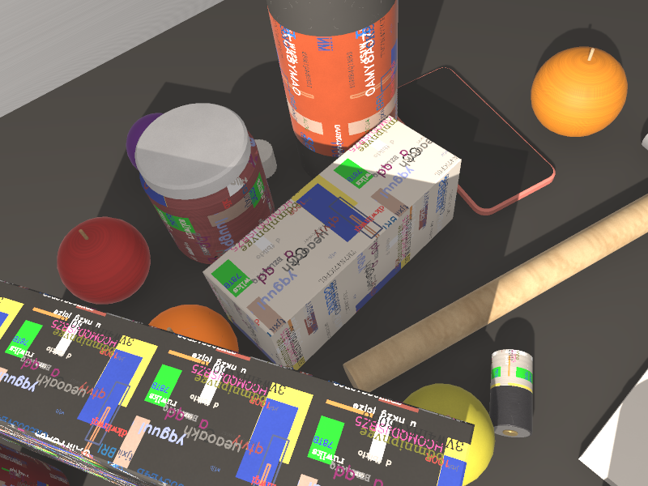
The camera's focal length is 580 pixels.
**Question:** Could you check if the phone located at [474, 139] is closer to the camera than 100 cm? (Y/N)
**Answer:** Y

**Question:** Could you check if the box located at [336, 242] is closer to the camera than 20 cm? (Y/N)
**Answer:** N

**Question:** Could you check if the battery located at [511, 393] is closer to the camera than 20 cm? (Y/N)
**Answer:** N

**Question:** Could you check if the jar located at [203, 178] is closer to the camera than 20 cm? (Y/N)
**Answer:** N

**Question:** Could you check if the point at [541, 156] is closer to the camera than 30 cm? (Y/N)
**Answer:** N

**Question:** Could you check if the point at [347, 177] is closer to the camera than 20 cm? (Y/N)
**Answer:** N

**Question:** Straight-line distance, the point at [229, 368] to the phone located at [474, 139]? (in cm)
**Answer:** Approximately 35.7 cm

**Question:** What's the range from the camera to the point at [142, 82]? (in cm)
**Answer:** Approximately 59.6 cm

